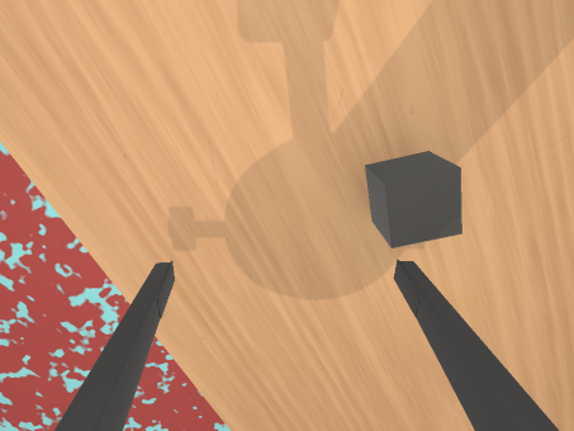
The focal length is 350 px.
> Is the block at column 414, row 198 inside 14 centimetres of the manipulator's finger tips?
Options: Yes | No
Yes
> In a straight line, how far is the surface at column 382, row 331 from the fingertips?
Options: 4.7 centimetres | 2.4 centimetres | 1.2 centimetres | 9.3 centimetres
9.3 centimetres
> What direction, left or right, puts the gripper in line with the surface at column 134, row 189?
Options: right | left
left
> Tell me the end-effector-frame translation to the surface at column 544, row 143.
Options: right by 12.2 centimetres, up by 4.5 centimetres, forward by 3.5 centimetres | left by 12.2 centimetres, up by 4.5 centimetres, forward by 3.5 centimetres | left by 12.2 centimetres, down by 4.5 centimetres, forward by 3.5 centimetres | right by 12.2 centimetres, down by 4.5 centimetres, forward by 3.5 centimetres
right by 12.2 centimetres, up by 4.5 centimetres, forward by 3.5 centimetres
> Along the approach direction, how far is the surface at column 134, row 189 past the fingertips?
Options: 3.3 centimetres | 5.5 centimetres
3.3 centimetres
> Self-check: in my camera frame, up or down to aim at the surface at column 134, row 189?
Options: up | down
up
